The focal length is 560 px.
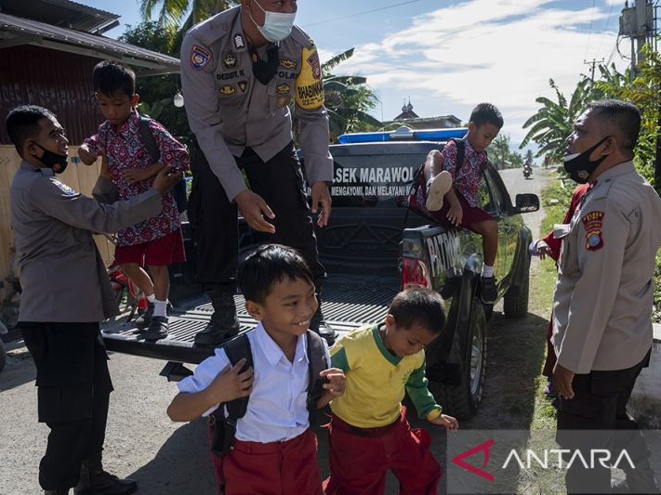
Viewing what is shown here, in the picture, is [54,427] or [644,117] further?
[644,117]

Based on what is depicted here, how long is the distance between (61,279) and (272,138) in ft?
4.22

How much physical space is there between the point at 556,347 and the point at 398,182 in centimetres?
266

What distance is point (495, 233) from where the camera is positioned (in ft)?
14.0

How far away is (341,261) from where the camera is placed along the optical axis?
5003mm

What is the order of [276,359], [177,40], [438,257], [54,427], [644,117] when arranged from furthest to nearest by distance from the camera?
[177,40]
[644,117]
[438,257]
[54,427]
[276,359]

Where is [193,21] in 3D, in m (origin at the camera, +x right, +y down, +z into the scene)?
(-4.55, -7.52, 18.73)

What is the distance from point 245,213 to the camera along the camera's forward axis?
261 cm

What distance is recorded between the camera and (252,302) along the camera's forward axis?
2.04 meters

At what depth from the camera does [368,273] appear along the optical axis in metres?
4.84

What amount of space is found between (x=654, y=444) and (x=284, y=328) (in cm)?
267

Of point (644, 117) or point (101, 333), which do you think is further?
point (644, 117)

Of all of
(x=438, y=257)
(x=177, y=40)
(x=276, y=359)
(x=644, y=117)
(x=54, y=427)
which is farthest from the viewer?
(x=177, y=40)

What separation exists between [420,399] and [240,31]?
2.00m

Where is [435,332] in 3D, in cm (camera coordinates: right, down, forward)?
(43, 35, 230)

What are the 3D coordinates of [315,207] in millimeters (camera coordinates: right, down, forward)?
(-81, -217, 3047)

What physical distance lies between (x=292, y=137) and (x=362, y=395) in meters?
1.56

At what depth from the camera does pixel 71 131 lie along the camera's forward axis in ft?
31.0

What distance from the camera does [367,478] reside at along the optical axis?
242 cm

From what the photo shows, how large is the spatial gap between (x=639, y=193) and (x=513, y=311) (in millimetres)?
4316

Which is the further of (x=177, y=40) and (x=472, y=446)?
(x=177, y=40)

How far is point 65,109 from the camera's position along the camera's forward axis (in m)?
9.42

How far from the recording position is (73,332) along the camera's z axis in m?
2.80
